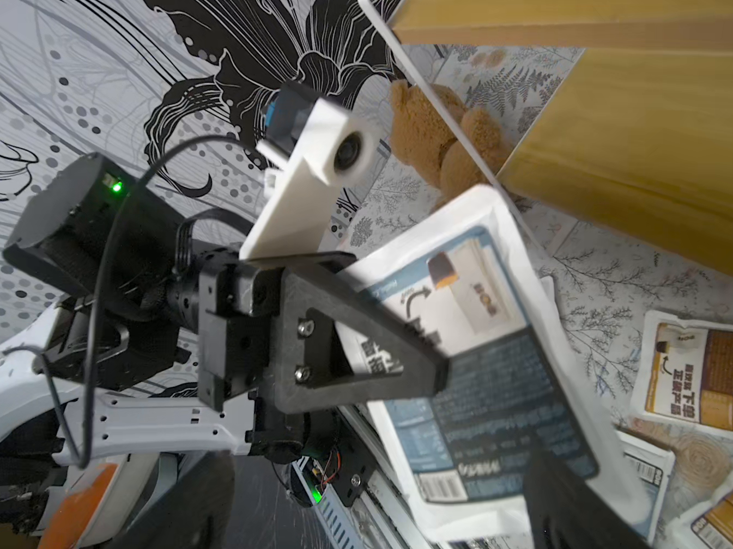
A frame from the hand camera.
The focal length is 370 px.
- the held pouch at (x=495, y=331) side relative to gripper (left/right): right
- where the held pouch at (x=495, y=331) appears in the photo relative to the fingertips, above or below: above
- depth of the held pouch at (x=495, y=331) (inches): 5.5
